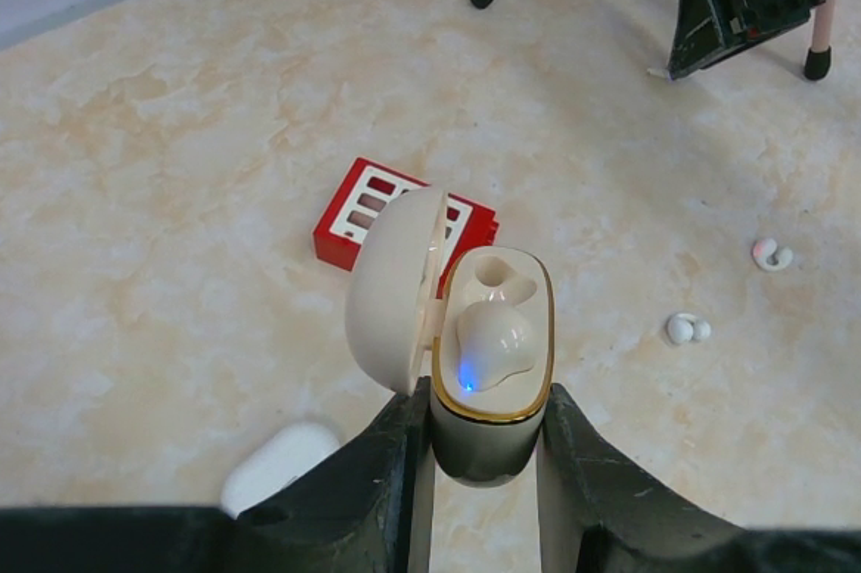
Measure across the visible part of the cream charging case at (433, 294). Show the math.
True size ≈ 5.0 cm
Edges: (374, 221), (539, 424)
Apparent size = √((539 − 374)² + (424 − 221)²) = 262 px
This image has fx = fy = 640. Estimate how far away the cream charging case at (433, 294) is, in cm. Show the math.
Depth = focal length × true size ÷ apparent size = 640 × 5.0 ÷ 262 = 12.2 cm
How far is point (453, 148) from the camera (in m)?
0.462
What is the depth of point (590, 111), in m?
0.496
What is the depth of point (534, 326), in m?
0.121
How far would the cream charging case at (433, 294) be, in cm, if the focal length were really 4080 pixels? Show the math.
Depth = focal length × true size ÷ apparent size = 4080 × 5.0 ÷ 262 = 77.9 cm
